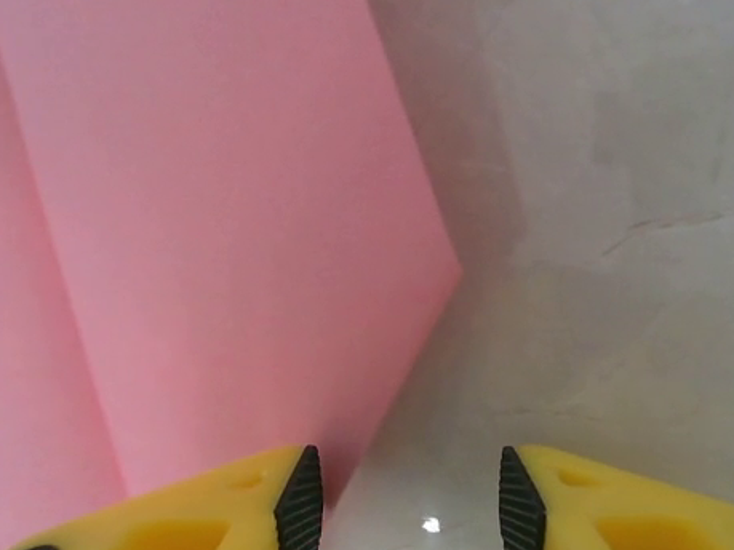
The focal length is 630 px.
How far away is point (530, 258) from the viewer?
89 millimetres

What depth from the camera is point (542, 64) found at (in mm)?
83

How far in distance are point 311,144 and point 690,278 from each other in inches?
2.28

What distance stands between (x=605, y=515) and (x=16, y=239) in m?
0.113

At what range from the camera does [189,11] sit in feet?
0.327

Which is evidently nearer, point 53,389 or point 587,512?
point 587,512

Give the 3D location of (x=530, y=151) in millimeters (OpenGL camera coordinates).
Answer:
(23, 17, -86)

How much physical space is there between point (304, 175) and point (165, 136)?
0.085 feet

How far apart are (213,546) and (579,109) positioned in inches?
2.77

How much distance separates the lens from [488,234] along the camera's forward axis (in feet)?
0.300

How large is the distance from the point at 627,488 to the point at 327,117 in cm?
6.6

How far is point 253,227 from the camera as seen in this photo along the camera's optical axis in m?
0.103

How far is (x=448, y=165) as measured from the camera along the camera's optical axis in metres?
0.092

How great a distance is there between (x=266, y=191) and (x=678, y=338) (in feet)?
0.212

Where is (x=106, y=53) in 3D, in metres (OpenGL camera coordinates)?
(-0.044, 0.038, -0.107)

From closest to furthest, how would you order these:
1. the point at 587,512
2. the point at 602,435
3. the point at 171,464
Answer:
the point at 587,512 → the point at 602,435 → the point at 171,464

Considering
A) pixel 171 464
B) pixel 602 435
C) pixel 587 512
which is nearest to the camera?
pixel 587 512

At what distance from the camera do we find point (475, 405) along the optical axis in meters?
0.098

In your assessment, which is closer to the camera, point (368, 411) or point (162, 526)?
point (162, 526)

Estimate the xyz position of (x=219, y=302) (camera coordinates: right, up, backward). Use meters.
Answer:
(-0.025, -0.005, -0.107)

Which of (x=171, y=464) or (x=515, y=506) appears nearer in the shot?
(x=515, y=506)

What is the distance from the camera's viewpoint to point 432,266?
0.096m

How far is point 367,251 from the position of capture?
0.323ft
